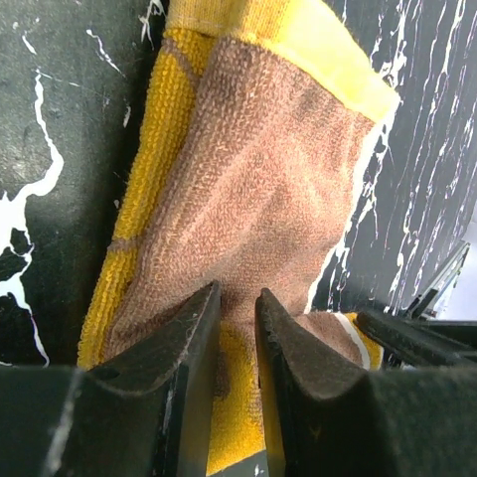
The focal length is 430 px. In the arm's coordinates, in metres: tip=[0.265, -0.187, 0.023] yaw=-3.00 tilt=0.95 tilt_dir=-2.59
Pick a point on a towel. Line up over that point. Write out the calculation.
Towel: at (269, 101)
Where the gripper would land: (233, 296)
Error right in the picture ≈ -0.003 m
Error up in the picture ≈ 0.069 m
Picture right, in the arm's axes = (cos(yaw), sin(yaw)) = (cos(-3.00), sin(-3.00)) = (-0.990, -0.141)
Picture up, in the arm's axes = (-sin(yaw), cos(yaw)) = (0.141, -0.990)
Move = error right * picture right + error up * picture up = -0.003 * (-0.990, -0.141) + 0.069 * (0.141, -0.990) = (0.013, -0.068) m
Target = tip + move = (0.265, -0.187) + (0.013, -0.068) = (0.278, -0.255) m
Distance to move = sqrt(0.013^2 + (-0.068)^2) = 0.069 m
Lined up already (within 0.02 m)? 0.069 >= 0.02, so no
